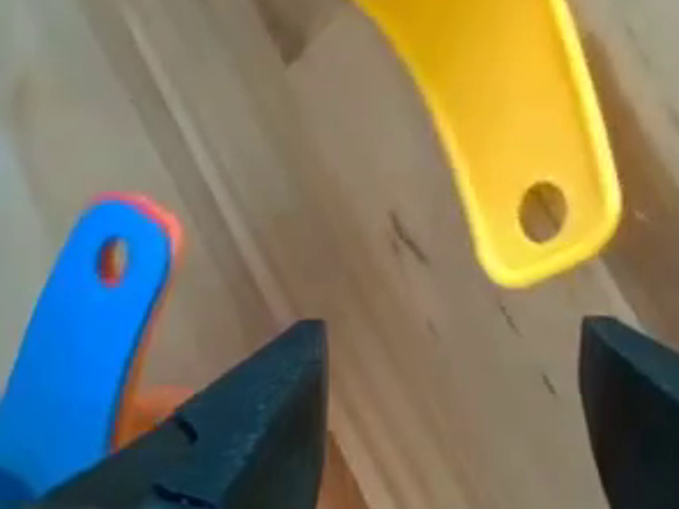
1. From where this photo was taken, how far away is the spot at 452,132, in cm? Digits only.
14.1
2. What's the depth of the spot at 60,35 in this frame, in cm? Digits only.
23.9
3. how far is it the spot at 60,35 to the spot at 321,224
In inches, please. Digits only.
4.8
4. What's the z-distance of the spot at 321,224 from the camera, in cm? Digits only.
17.8
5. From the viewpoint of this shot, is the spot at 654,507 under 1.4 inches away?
no
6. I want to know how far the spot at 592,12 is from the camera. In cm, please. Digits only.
12.3
